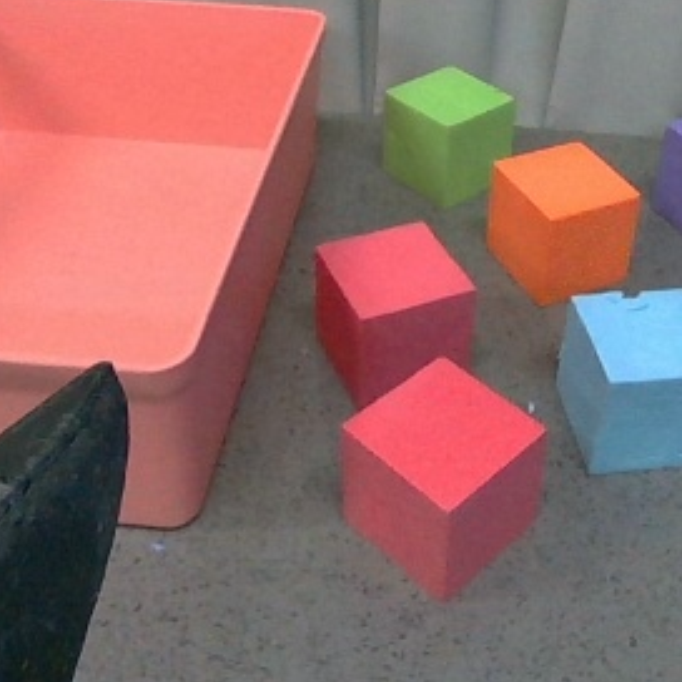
Before the grasp: does the block at (x=442, y=462) fit within a 200 millimetres grip aperture? Answer: Yep.
